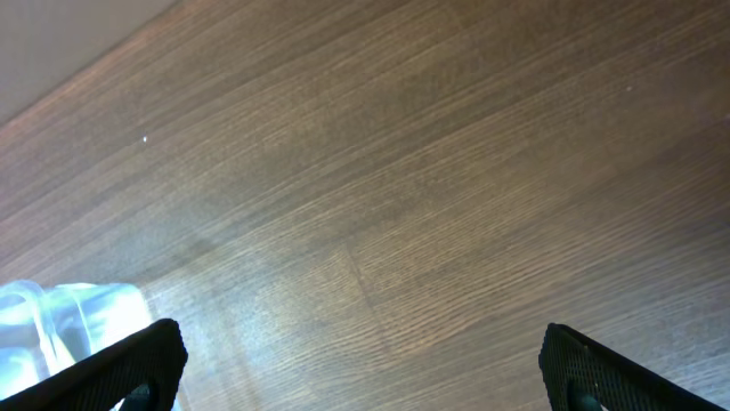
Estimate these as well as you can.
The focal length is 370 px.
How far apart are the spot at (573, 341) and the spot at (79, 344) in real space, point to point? The Euclidean distance from the spot at (573, 341) to the spot at (79, 344) measures 402 mm.
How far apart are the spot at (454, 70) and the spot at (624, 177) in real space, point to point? The Euclidean distance from the spot at (454, 70) to the spot at (624, 177) measures 151 mm.
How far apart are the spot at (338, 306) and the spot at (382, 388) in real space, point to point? The Euclidean distance from the spot at (338, 306) to the spot at (382, 388) measures 72 mm.
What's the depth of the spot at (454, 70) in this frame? The distance from the camera to the spot at (454, 70) is 300 mm.
